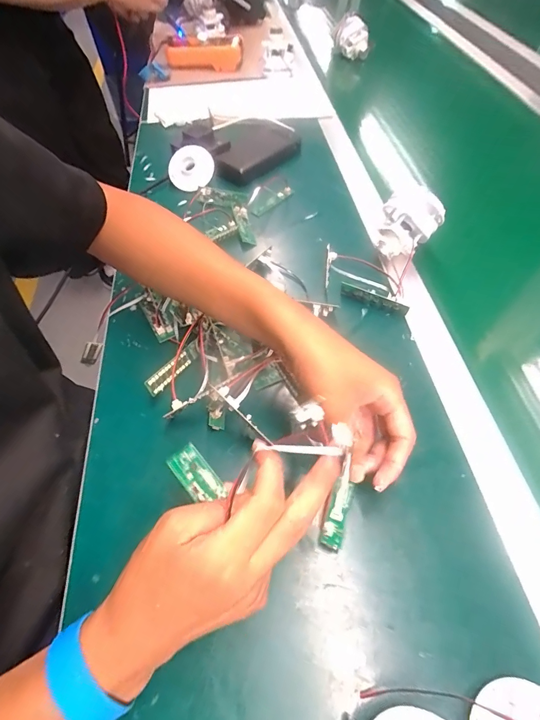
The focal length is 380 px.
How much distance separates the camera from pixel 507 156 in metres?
0.810

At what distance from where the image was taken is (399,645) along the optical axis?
267 millimetres

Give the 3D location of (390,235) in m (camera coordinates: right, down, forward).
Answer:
(0.144, -0.149, 0.458)

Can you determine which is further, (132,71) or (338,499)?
(132,71)

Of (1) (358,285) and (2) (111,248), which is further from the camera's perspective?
(1) (358,285)

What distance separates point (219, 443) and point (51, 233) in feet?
0.725

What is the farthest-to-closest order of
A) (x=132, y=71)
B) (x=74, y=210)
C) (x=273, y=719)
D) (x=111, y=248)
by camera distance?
(x=132, y=71) > (x=111, y=248) > (x=74, y=210) > (x=273, y=719)

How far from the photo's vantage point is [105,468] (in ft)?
1.124

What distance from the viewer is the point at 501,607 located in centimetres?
28.1

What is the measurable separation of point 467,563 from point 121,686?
0.254 meters

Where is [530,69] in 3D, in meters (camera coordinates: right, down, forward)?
(0.469, -0.523, 0.687)

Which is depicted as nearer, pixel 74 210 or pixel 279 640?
pixel 279 640

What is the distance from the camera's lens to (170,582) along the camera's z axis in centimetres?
20.1

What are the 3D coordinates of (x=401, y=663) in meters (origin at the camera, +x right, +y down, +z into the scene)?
(0.090, 0.208, 0.261)

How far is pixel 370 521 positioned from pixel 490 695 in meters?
0.121

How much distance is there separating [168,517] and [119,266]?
25.5 cm

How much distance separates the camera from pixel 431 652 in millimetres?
265

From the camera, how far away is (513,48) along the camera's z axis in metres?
0.716

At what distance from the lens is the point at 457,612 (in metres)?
0.280

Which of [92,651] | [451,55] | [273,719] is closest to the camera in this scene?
[92,651]

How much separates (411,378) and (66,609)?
358mm

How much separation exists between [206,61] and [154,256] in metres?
0.733

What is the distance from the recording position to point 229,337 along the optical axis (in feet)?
1.357
